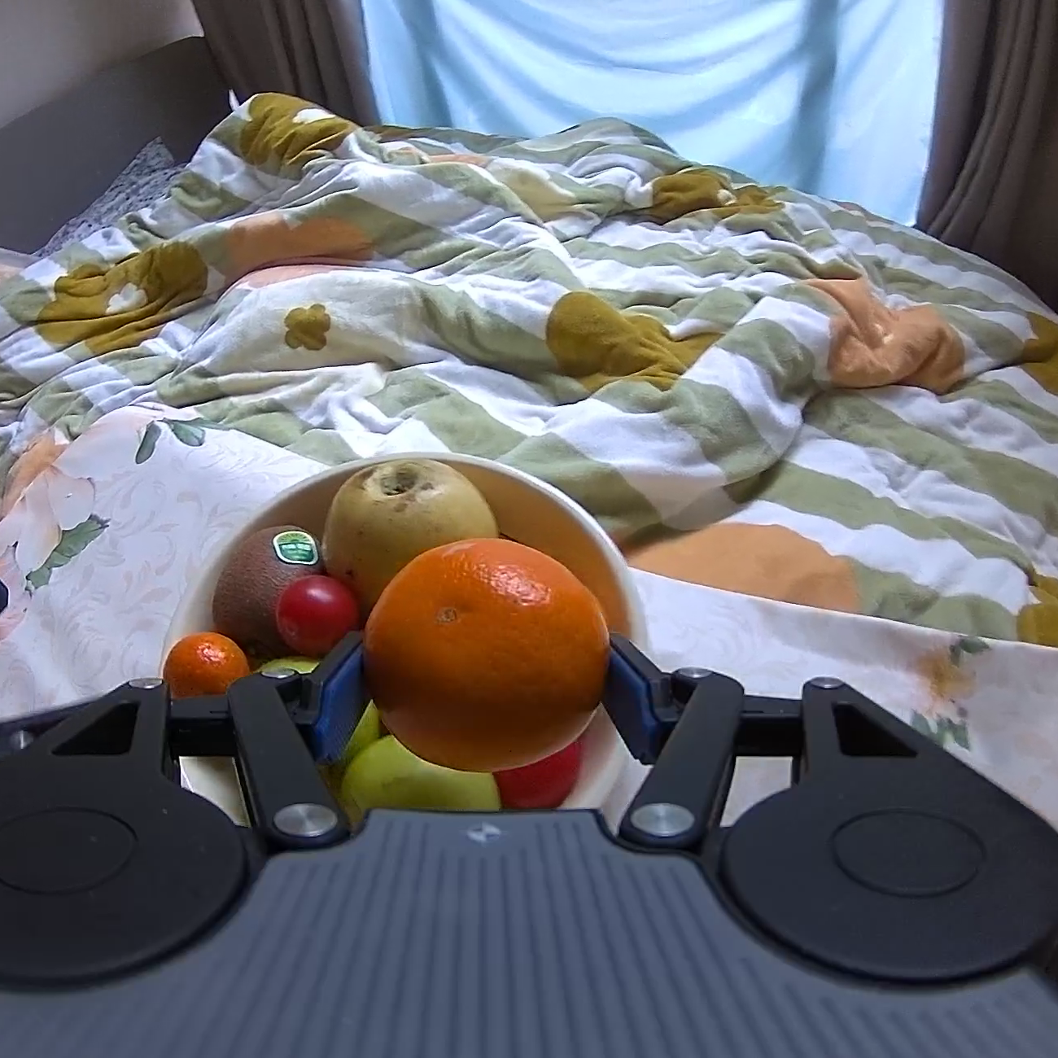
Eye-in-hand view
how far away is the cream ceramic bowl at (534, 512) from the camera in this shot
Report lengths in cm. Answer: 26.4 cm.
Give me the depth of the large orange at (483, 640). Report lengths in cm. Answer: 11.3 cm.
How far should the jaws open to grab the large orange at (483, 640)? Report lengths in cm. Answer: 5.0 cm.
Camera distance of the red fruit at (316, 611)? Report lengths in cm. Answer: 21.1 cm.
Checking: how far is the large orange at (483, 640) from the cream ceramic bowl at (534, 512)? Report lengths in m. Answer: 0.155 m.
